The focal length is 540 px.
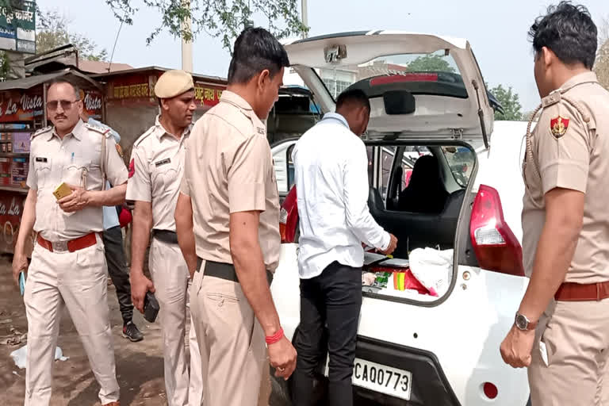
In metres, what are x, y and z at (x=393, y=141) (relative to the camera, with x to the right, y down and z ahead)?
(0.52, -0.36, 3.11)

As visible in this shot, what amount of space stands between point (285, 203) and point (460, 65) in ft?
4.13

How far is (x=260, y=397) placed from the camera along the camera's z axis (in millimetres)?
2508

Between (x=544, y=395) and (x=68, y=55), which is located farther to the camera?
(x=68, y=55)

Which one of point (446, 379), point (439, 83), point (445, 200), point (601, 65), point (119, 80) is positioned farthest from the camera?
point (601, 65)

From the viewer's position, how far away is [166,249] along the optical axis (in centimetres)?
294

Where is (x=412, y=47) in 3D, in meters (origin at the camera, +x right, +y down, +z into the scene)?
(0.51, -0.73, 2.51)

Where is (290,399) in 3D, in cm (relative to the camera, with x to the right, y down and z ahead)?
(-7, 105, 289)

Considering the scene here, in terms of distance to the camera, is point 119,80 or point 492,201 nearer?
point 492,201

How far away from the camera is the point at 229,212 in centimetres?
184

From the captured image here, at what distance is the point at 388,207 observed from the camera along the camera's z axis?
184 inches

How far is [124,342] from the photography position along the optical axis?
4.36 meters

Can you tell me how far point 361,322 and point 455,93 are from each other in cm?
126

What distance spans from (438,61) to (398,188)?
91.3 inches

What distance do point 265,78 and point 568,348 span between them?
1359mm

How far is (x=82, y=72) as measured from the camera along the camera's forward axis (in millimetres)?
7520

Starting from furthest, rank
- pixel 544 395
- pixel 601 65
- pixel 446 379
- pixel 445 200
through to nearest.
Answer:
pixel 601 65 > pixel 445 200 > pixel 446 379 > pixel 544 395

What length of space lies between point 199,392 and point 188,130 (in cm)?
147

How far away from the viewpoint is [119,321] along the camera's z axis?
16.1 feet

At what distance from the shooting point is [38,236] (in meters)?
3.00

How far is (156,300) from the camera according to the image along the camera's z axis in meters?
2.96

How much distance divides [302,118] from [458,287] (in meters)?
7.61

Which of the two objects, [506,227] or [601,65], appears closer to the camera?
[506,227]
